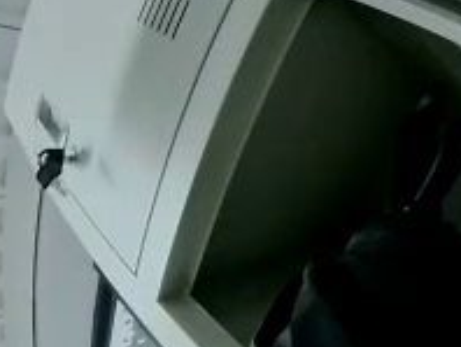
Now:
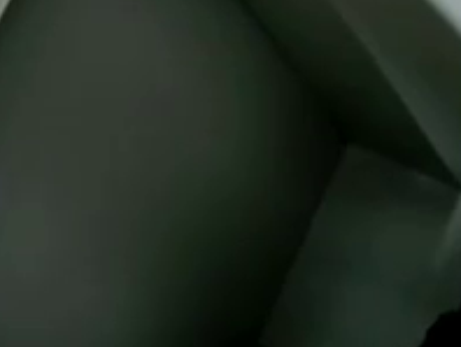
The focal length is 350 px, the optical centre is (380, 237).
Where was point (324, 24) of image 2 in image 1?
[414, 48]
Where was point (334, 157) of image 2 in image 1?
[413, 106]
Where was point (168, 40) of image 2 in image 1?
[328, 56]
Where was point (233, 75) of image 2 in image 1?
[357, 66]
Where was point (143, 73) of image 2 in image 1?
[315, 74]
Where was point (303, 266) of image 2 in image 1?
[383, 183]
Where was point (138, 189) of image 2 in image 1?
[304, 133]
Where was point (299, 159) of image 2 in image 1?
[389, 110]
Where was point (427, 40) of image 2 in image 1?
out of view
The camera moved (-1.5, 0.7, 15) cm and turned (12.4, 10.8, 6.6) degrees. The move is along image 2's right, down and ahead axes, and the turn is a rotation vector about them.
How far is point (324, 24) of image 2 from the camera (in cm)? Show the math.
Match in image 1: (414, 48)
Lens distortion: too large to triangulate
Depth ≈ 15.6 cm
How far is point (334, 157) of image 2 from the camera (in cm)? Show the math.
Match in image 1: (413, 106)
Lens distortion: too large to triangulate
Depth ≈ 37.4 cm
